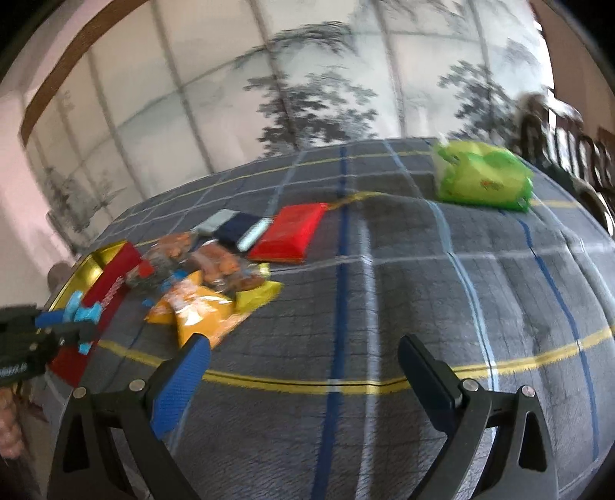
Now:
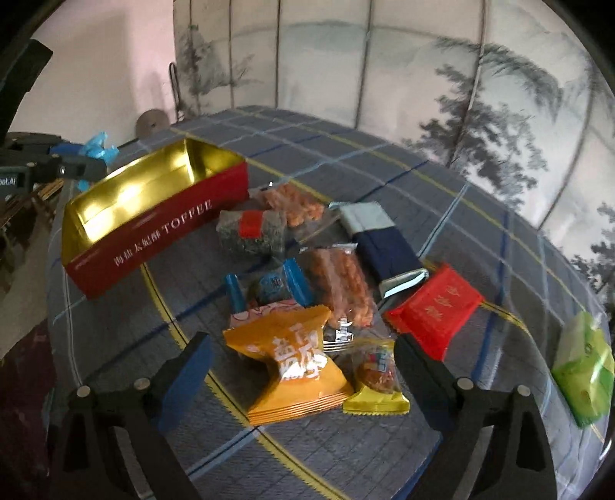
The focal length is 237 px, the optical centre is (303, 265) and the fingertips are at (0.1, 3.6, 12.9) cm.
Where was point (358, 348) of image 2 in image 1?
[232, 281]
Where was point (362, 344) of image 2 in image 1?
[234, 278]
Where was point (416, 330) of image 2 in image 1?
[274, 250]
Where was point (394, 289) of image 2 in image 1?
[245, 240]
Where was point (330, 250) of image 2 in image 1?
[198, 249]
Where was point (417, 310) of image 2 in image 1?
[269, 240]
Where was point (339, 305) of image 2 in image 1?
[210, 267]
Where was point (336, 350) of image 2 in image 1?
[220, 291]
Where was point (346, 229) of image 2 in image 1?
[206, 235]
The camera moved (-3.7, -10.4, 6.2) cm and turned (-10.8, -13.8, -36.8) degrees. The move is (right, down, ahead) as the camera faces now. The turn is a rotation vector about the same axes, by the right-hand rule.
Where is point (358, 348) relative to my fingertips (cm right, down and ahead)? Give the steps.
Same point in image 1: (232, 281)
Lens distortion: small
Without the rotation = (232, 281) rotated by (10.8, 13.8, 36.8) degrees = (305, 212)
Shift in y = 212 - 348 = -136 px
Pixels from centre = 212 - 265 = -53 px
Depth = (focal length * move down - pixels from centre * move ahead) / shift = (237 * (-10.4) - (-53) * 6.2) / (-136) = (-2464.8 - (-328.6)) / (-136) = -2136.2 / (-136) = 15.7 cm
Right of the camera: about 3.9 cm
Down from the camera: about 5.9 cm
Offset = (right, down, depth) - fingertips = (3.9, 5.9, 15.7) - (0.1, 3.6, 12.9) = (3.8, 2.3, 2.8) cm
Would the fingertips close on that exact spot? no
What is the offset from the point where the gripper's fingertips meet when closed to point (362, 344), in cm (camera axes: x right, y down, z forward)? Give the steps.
Same point in image 1: (234, 278)
Lens distortion: small
Without the rotation = (234, 278) rotated by (10.8, 13.8, 36.8) degrees = (308, 210)
Shift in y = 210 - 344 = -134 px
Pixels from centre = 210 - 265 = -55 px
Depth = (focal length * move down - pixels from centre * move ahead) / shift = (237 * (-10.4) - (-55) * 6.2) / (-134) = (-2464.8 - (-341)) / (-134) = -2123.8 / (-134) = 15.8 cm
Right of the camera: about 4.2 cm
Down from the camera: about 5.6 cm
Offset = (right, down, depth) - fingertips = (4.2, 5.6, 15.8) - (0.1, 3.6, 12.9) = (4.1, 2.0, 2.9) cm
Would the fingertips close on that exact spot? no
